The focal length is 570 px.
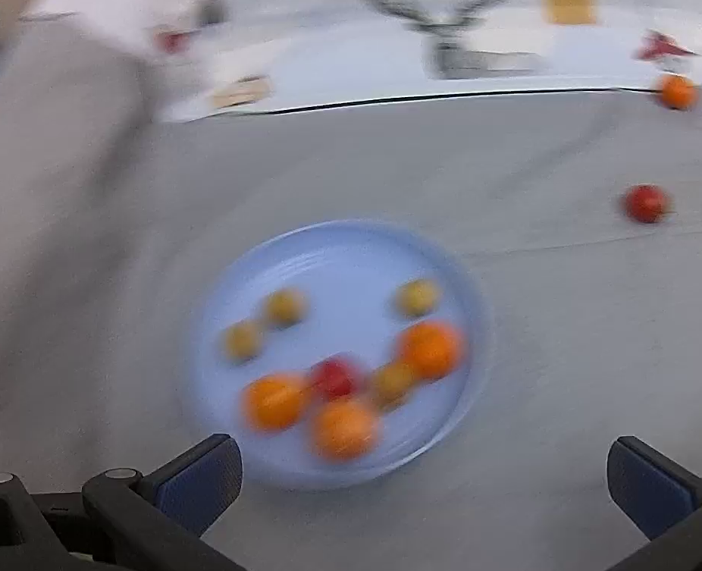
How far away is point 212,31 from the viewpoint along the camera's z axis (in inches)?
23.55

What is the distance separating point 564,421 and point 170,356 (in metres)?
0.267

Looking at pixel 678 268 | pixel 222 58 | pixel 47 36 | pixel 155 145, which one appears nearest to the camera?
pixel 678 268

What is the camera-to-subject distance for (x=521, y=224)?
41.4 centimetres

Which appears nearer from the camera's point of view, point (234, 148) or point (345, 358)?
point (345, 358)

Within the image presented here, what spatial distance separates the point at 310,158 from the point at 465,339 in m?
0.235

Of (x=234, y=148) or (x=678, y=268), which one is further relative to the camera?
(x=234, y=148)

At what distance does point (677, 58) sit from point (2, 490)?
2.178 ft

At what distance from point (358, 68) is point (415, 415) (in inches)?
15.39

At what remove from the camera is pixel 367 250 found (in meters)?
0.401

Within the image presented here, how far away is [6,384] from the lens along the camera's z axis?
280 millimetres

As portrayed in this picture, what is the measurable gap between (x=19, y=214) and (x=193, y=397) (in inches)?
6.63

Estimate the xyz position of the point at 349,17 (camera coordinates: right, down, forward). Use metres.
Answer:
(-0.009, -0.308, 0.598)

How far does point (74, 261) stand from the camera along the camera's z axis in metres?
0.360

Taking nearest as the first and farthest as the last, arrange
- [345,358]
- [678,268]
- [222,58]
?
1. [345,358]
2. [678,268]
3. [222,58]

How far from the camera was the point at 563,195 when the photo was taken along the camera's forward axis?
425 millimetres

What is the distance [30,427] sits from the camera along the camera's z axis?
29.2 centimetres

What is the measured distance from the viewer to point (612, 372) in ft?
1.071

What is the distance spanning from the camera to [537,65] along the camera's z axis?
1.758 feet

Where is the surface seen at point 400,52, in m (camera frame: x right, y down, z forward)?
(0.048, -0.252, 0.574)

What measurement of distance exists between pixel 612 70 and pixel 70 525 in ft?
1.969

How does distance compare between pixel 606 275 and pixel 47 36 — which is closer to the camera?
pixel 606 275

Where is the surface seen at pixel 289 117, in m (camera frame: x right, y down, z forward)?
(-0.063, -0.162, 0.532)
